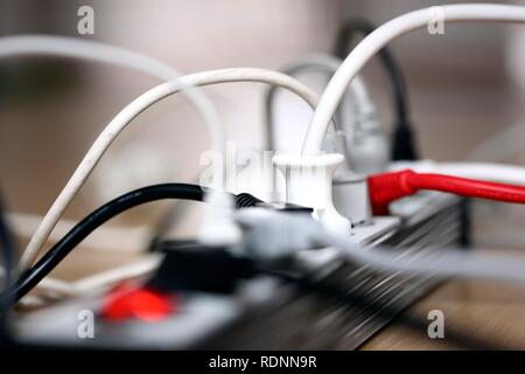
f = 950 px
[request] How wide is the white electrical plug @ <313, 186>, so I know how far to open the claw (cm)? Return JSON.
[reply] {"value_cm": 3.8}
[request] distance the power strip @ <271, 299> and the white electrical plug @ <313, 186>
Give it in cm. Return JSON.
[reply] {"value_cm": 8.0}
